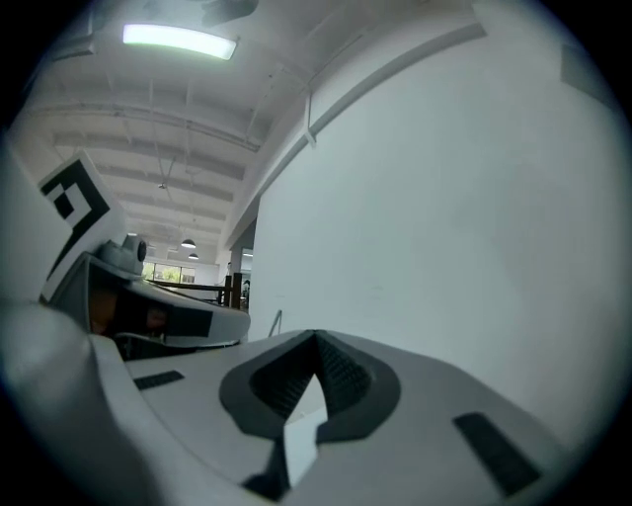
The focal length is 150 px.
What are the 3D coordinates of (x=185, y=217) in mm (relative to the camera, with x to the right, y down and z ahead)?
(-4937, -1389, 4417)

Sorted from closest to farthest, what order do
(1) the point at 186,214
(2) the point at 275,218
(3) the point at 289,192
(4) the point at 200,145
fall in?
(3) the point at 289,192 → (2) the point at 275,218 → (4) the point at 200,145 → (1) the point at 186,214

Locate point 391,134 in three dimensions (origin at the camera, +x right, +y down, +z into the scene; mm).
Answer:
(271, -438, 423)

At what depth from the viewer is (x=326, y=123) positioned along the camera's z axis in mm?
757

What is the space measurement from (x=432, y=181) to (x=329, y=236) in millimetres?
409

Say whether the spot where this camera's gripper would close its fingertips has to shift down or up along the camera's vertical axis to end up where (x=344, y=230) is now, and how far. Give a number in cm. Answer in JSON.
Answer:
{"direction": "up", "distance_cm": 14.4}

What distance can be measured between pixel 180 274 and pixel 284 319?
24.338ft

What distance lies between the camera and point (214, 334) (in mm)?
91

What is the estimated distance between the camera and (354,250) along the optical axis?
1.651ft

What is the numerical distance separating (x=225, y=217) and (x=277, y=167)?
4758 mm

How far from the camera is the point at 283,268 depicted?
34.77 inches

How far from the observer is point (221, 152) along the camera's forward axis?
234.3cm

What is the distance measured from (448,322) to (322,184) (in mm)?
730

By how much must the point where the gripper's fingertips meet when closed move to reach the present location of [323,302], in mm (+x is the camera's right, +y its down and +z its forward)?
(32, 139, 473)

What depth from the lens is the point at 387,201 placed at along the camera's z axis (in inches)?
16.73

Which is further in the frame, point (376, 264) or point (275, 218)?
point (275, 218)

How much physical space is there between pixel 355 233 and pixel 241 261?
480.2 cm

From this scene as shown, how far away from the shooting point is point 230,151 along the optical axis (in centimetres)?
236.1

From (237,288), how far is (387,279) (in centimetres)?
248.4

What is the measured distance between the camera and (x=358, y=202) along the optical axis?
51.3cm

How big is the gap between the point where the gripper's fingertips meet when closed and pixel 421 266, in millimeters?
349

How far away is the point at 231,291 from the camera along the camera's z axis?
2.244m

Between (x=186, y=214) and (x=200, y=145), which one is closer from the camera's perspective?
(x=200, y=145)

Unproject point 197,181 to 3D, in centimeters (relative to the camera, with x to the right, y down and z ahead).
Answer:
(-313.0, -193.6, 306.4)

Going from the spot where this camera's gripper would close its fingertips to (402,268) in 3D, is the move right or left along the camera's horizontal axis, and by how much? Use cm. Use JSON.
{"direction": "right", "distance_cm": 23.6}

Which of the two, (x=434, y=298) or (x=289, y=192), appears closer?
(x=434, y=298)

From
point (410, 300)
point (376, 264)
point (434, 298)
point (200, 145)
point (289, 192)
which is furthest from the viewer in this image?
point (200, 145)
